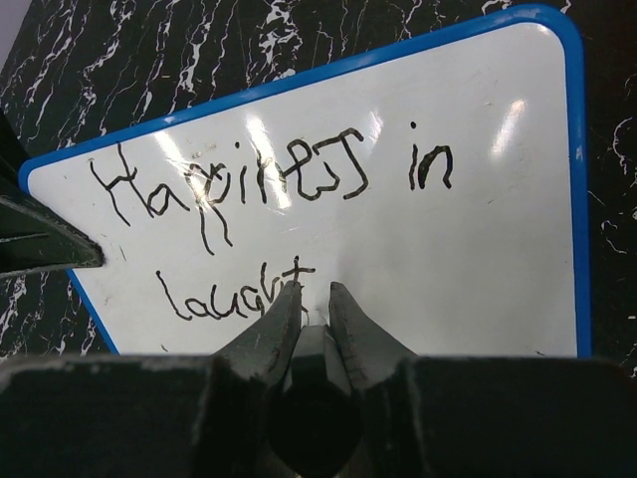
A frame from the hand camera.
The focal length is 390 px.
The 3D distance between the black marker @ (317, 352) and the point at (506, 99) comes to 5 inches.
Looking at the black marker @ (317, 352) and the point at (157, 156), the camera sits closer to the black marker @ (317, 352).
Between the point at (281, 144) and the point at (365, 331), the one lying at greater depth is the point at (281, 144).
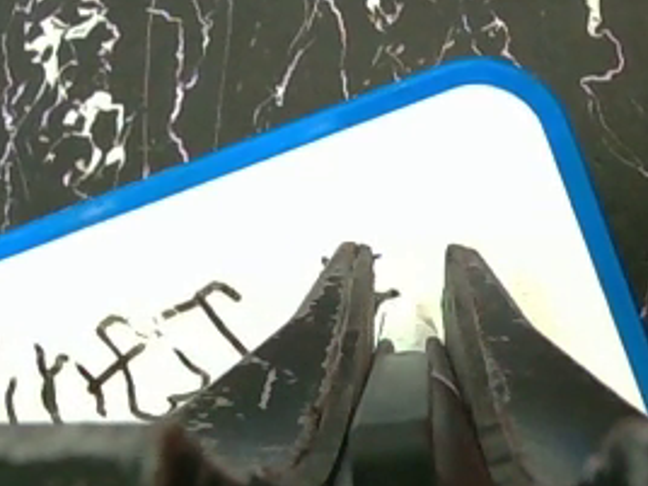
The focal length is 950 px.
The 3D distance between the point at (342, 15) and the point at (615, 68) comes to 5 inches.
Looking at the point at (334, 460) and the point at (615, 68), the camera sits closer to the point at (334, 460).
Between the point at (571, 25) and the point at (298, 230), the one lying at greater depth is the point at (571, 25).
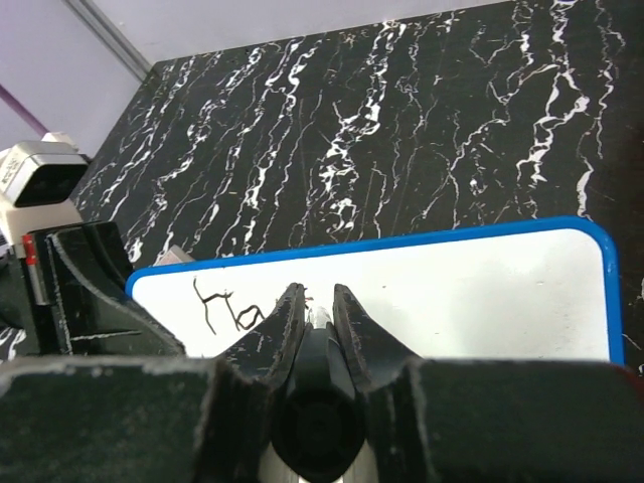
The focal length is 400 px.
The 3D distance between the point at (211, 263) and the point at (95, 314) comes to 4 inches.
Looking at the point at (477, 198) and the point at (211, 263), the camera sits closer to the point at (211, 263).
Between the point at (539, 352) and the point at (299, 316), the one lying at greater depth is the point at (539, 352).
